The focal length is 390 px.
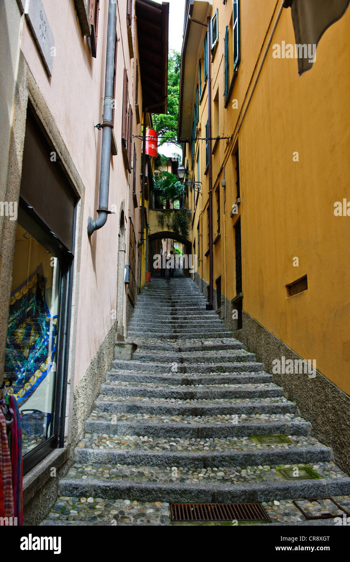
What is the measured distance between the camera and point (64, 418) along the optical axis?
3369 mm

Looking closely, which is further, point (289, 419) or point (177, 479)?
point (289, 419)

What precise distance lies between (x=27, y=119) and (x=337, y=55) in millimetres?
2784

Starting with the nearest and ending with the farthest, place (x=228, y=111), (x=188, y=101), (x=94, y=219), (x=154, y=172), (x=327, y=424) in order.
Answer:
(x=327, y=424) → (x=94, y=219) → (x=228, y=111) → (x=188, y=101) → (x=154, y=172)

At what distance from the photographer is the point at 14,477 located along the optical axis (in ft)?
6.15

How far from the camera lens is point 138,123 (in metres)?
11.8

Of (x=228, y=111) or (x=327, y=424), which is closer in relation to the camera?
(x=327, y=424)

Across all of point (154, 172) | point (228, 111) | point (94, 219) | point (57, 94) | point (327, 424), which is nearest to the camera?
point (57, 94)

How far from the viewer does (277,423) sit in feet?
13.6

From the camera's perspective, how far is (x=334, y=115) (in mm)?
3525

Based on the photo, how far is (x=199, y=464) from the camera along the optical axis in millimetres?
3623

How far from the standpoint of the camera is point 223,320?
8.79m

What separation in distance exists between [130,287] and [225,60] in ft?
19.3

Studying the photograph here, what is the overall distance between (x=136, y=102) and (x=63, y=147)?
8.70 meters

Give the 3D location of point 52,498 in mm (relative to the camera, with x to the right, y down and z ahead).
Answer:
(-950, 1688, 2998)

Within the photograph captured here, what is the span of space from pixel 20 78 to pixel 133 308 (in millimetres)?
7723

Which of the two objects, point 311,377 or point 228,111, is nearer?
point 311,377

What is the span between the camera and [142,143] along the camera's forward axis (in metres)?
13.0

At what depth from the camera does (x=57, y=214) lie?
3139 millimetres

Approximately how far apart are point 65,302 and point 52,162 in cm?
123

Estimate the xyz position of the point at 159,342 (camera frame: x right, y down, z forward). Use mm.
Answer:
(-285, 1151, 7250)

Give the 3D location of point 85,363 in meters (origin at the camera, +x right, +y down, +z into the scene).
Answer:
(-0.96, 0.88, 4.12)

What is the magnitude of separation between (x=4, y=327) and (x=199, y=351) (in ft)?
16.3
